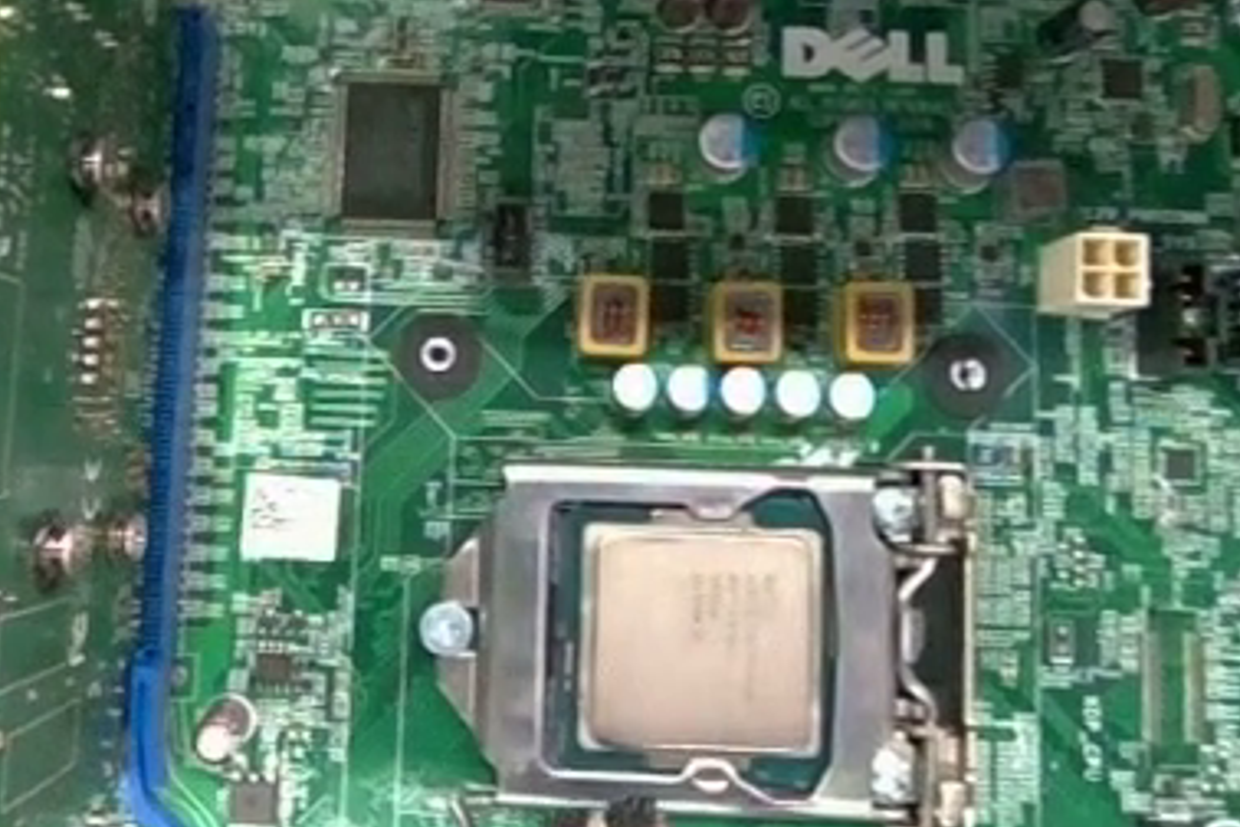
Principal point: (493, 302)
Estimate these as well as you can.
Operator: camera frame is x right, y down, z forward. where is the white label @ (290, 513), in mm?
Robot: (-28, 30, 181)
